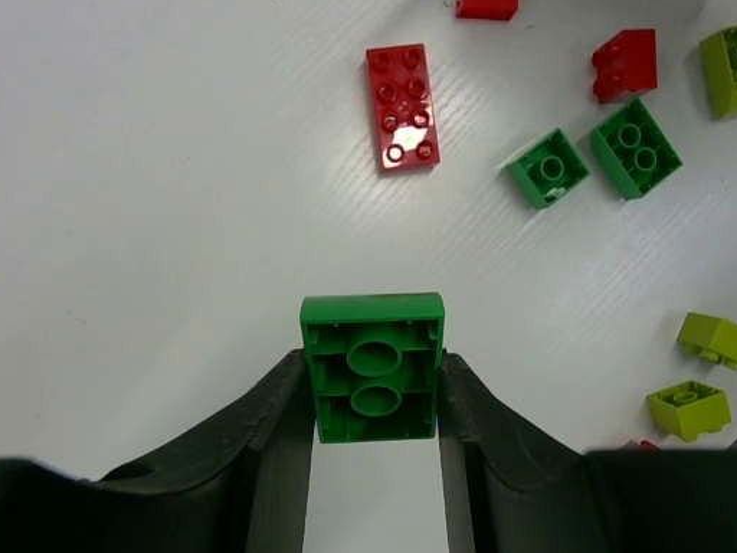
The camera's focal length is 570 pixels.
Question: I need to know which is nearer the camera, the spot at (173, 455) or the spot at (100, 337).
Answer: the spot at (173, 455)

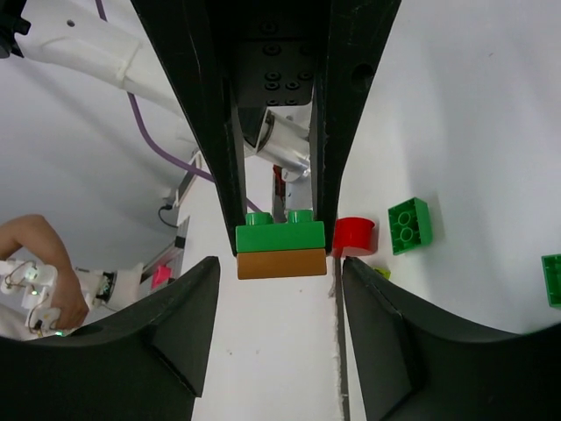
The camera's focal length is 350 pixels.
Question: I need to know which is nearer the camera, the spot at (411, 350) or the spot at (1, 138).
Answer: the spot at (411, 350)

